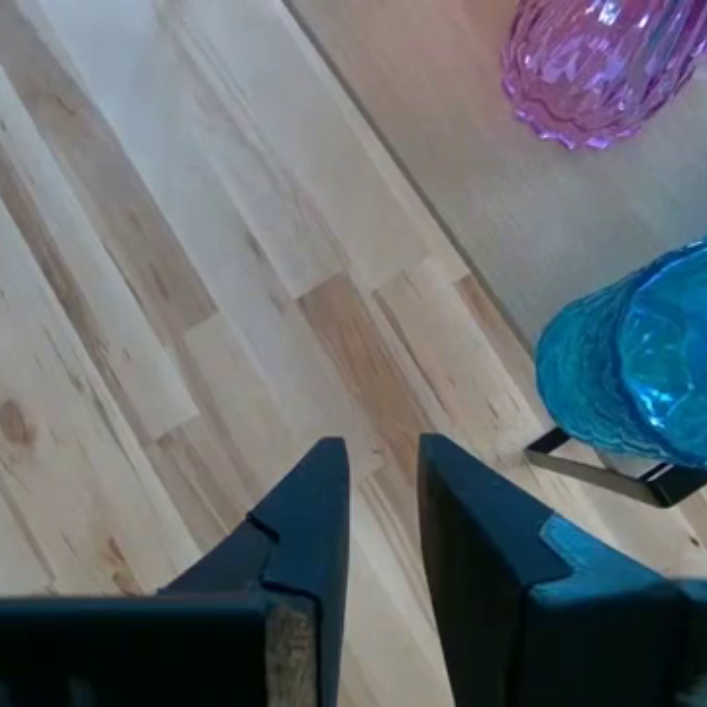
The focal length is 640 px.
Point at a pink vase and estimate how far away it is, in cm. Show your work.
Location: (599, 55)
Edge pixels: (505, 74), (690, 74)
Apparent span = 690 - 505 = 185 px
Actual span ≈ 6.5 cm
Distance = focal length · actual span / apparent span = 640 · 6.5 / 185 = 22.5 cm
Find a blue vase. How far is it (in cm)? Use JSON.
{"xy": [700, 360], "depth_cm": 15.0}
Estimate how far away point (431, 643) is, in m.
0.386
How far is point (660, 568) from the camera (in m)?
0.382
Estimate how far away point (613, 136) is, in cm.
25.0
